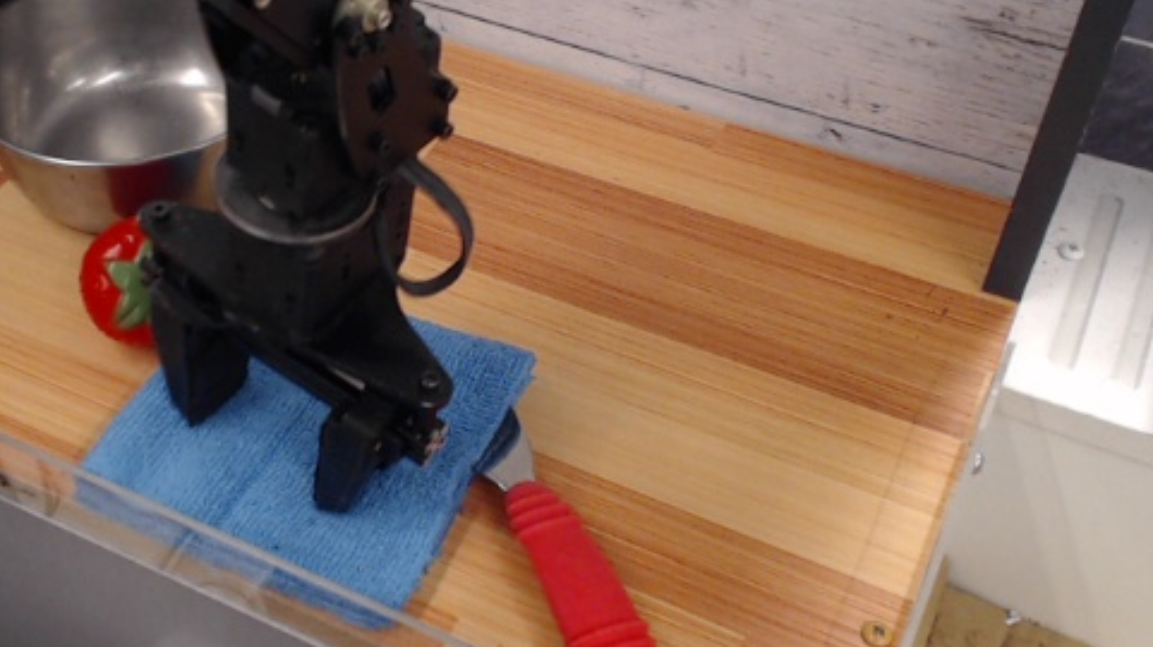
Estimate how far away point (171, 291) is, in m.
0.403
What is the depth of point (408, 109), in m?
0.333
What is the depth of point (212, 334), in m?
0.417
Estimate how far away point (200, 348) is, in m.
0.415
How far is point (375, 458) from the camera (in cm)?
38.8
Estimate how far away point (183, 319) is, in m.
0.401
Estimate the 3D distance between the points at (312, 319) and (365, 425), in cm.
3.2
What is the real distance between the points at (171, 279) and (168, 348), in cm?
2.1
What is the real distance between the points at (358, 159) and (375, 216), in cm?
4.4
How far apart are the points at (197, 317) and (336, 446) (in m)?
0.054
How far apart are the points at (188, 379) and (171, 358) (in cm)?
0.8
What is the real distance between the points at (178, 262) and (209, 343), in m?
0.037
